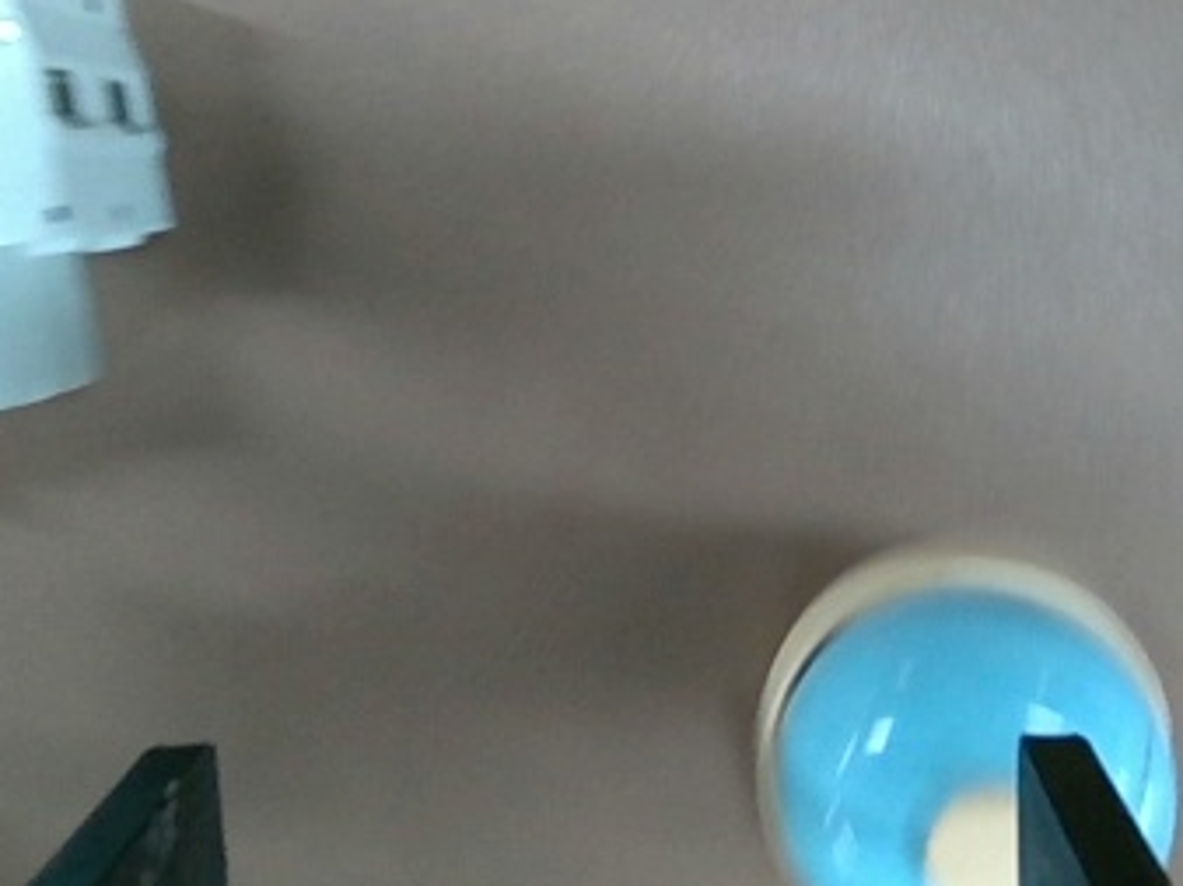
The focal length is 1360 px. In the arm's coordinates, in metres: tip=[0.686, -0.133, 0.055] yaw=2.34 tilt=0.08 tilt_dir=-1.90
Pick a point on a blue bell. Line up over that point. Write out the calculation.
Blue bell: at (960, 779)
Spot straight below the gripper: (653, 616)
Error right in the picture ≈ 0.045 m
Error up in the picture ≈ -0.013 m
Picture right, in the arm's axes = (cos(yaw), sin(yaw)) = (cos(2.34), sin(2.34)) = (-0.696, 0.718)
Picture up, in the arm's axes = (-sin(yaw), cos(yaw)) = (-0.718, -0.696)
Move = error right × picture right + error up × picture up = 0.045 × (-0.696, 0.718) + (-0.013) × (-0.718, -0.696) = (-0.022, 0.041) m
New position = tip + move = (0.686, -0.133) + (-0.022, 0.041) = (0.664, -0.092) m
Length of the move = √((-0.022)² + 0.041²) = 0.047 m
Lined up already (within 0.02 m)? 0.047 ≥ 0.02, so no
